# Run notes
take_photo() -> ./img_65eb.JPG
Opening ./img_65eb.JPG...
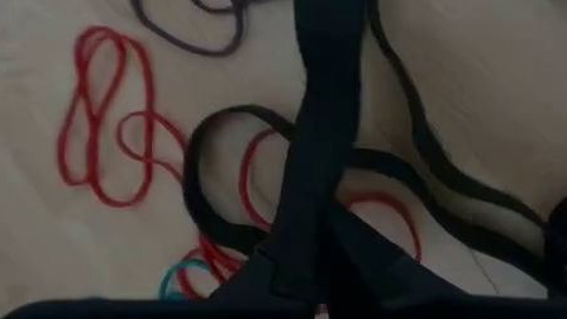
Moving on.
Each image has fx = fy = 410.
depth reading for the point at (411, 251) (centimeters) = 14.5
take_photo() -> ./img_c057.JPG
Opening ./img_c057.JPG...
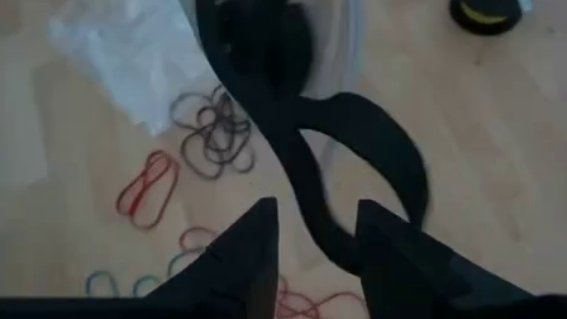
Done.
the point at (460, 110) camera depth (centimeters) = 37.5
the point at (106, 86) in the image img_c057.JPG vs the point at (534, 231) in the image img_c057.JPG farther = point at (106, 86) in the image img_c057.JPG
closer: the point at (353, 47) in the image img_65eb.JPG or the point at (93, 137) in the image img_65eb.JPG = point at (353, 47) in the image img_65eb.JPG
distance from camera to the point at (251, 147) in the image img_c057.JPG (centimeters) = 39.7
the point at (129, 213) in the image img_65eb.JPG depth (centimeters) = 18.0
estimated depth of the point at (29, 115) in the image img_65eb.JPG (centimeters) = 18.7
